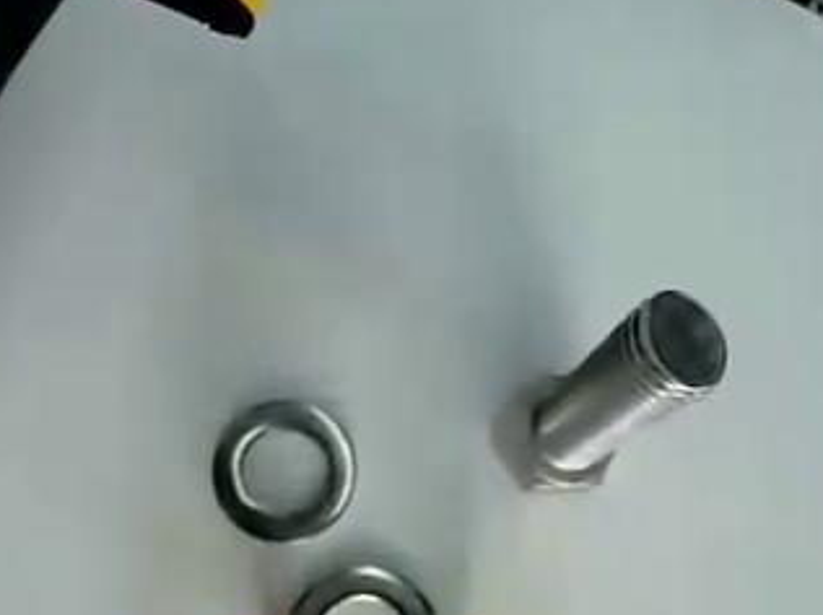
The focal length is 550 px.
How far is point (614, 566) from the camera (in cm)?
12.6
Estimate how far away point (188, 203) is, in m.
0.17
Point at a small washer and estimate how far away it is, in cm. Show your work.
Location: (271, 419)
Endpoints: (284, 400), (284, 541)
Size in pixels = 541 - 400 = 141 px
Real size ~ 3.6 cm
Distance = focal length * real size / size in pixels = 550 * 3.6 / 141 = 14.0 cm
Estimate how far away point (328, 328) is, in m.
0.15
